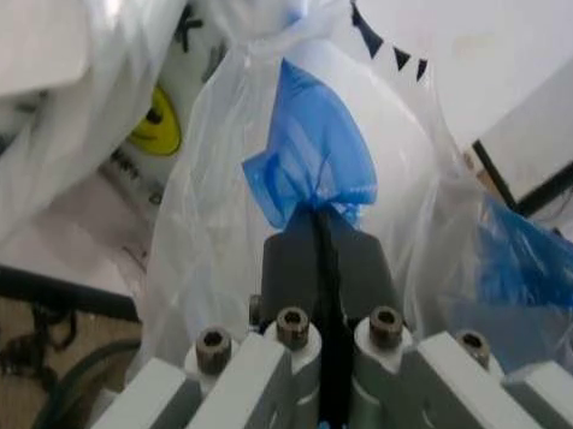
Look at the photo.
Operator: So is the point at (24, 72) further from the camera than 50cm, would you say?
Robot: No.
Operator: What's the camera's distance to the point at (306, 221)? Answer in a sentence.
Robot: Its depth is about 13.0cm.
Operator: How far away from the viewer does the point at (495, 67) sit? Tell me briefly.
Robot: 57.7cm or so.
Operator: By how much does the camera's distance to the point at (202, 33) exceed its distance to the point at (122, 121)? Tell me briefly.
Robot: 7.5cm more distance.
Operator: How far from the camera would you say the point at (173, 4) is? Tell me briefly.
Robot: 28.2cm, roughly.
